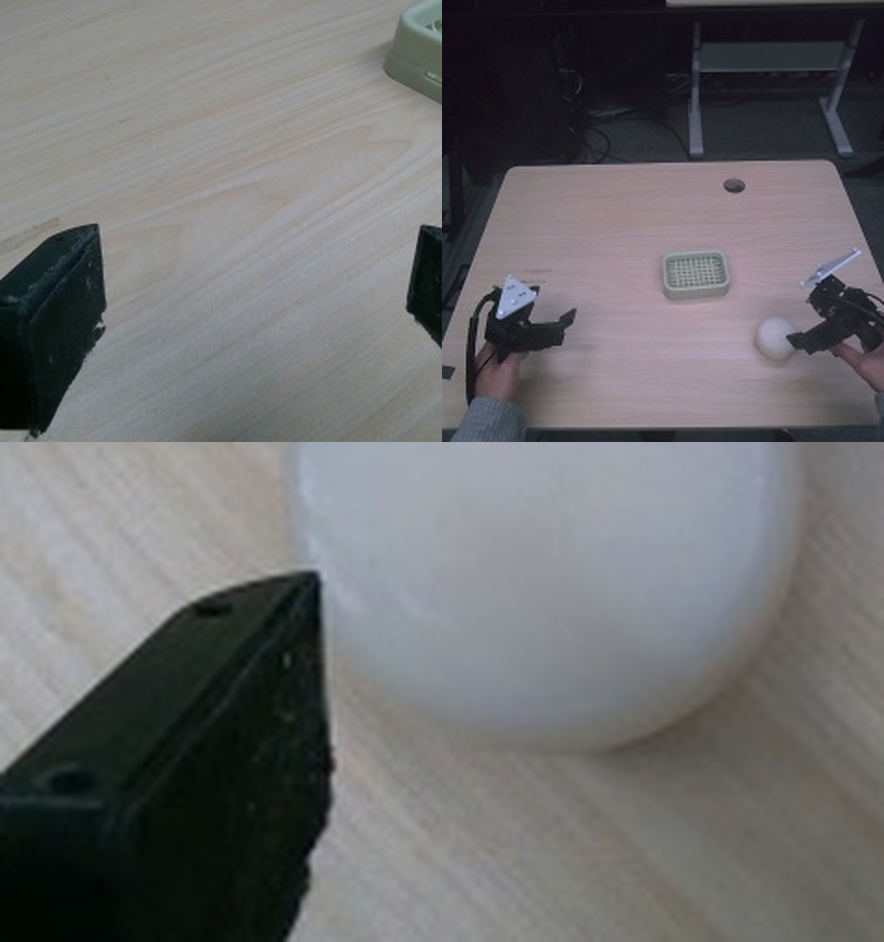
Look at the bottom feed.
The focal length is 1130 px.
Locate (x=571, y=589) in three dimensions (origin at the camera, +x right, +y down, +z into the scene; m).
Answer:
(0.015, -0.012, 0.131)

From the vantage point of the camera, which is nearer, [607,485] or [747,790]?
[607,485]

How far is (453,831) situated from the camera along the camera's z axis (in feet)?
0.56

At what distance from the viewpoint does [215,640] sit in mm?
86

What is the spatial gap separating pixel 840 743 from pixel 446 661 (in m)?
0.06

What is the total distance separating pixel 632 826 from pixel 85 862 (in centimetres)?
10.7

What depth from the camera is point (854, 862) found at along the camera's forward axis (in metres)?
0.16

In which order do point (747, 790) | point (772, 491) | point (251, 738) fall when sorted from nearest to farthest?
point (251, 738) < point (772, 491) < point (747, 790)

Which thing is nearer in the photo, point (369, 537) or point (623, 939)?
point (369, 537)

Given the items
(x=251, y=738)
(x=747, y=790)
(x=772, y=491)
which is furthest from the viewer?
(x=747, y=790)

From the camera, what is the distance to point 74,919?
0.231ft

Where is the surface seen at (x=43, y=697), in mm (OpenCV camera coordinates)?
(-59, 0, 183)

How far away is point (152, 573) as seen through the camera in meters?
0.18

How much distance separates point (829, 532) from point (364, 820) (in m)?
0.08

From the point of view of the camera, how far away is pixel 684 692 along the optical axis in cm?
13.2

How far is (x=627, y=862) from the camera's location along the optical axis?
0.541 feet

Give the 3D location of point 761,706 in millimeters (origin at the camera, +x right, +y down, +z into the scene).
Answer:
(47, 2, 161)

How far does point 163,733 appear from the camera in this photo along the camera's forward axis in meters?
0.07

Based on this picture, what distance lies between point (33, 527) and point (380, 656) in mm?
75

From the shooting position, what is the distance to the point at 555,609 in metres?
0.13

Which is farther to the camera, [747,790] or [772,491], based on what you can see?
[747,790]

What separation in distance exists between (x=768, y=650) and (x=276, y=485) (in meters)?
0.08
